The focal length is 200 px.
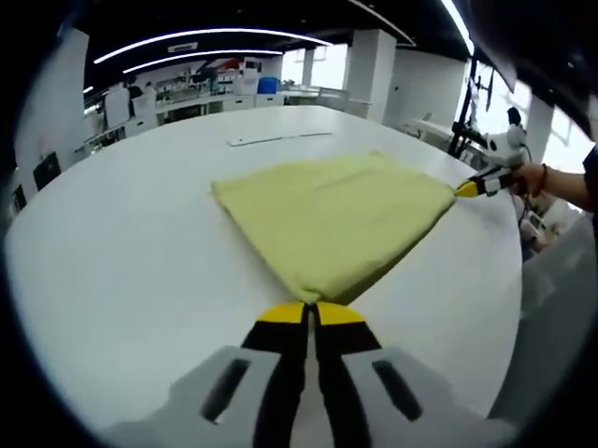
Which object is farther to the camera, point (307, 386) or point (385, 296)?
point (385, 296)

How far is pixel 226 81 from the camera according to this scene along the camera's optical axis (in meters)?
4.380

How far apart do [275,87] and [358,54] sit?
2798mm

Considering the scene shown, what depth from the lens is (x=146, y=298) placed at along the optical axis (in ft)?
0.387

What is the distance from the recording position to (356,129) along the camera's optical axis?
0.649 metres

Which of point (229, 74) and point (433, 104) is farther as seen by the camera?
point (229, 74)

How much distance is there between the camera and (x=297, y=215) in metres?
0.207

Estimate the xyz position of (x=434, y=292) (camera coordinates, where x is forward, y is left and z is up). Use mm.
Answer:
(150, -119, -69)

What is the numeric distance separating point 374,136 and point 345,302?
599mm

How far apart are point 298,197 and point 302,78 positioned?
21.929 ft

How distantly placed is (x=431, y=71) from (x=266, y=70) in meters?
5.213

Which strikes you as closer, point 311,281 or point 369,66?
point 311,281

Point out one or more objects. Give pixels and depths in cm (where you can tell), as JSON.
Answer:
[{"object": "white worktop", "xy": [121, 271]}, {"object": "thin pale strip", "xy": [278, 138], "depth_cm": 45.9}, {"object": "yellow garment", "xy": [335, 219], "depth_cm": 20.7}]

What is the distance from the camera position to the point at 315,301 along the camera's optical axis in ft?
0.387

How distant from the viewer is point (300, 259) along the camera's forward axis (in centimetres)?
16.0

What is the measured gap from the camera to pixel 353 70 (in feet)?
11.643

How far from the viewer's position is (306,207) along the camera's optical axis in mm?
220

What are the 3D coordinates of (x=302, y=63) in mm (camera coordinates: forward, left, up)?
(4932, 188, 5106)
